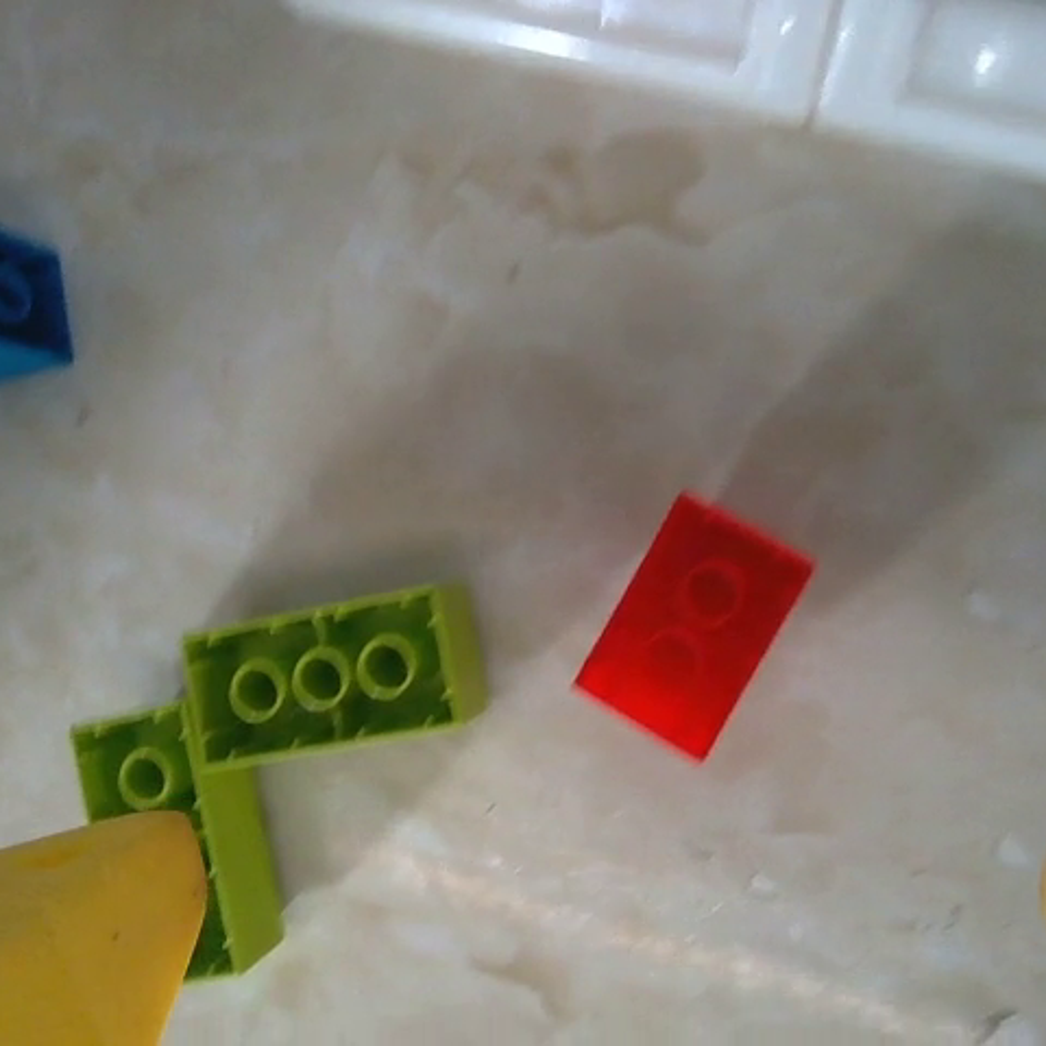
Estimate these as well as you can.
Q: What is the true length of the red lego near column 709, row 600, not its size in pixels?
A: 4.7 cm
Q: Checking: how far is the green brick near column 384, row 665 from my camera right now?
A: 19.5 cm
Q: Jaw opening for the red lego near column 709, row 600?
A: 3.1 cm
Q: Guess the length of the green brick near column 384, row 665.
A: 6.7 cm
